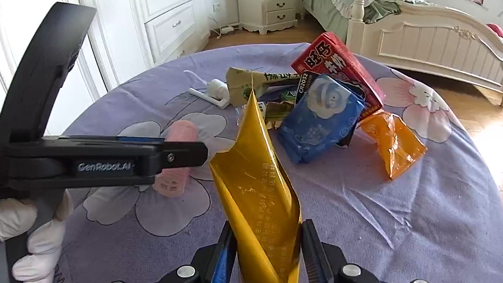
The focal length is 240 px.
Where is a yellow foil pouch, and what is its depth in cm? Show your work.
Location: (259, 190)
Edge pixels: (227, 218), (299, 202)
Size in pixels = sqrt((299 - 227)^2 + (218 - 202)^2) = 74 px
Real size ≈ 3.5 cm
Distance from the camera = focal length * real size / size in pixels = 240 * 3.5 / 74 = 11.4 cm
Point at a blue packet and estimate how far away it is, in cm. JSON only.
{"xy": [320, 121], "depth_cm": 19.5}
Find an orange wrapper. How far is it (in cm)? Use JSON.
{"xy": [397, 144], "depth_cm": 19.5}
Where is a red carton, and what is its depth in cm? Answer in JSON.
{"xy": [336, 67], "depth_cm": 19.3}
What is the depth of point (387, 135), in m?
0.185
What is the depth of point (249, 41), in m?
2.027
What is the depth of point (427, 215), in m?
0.154
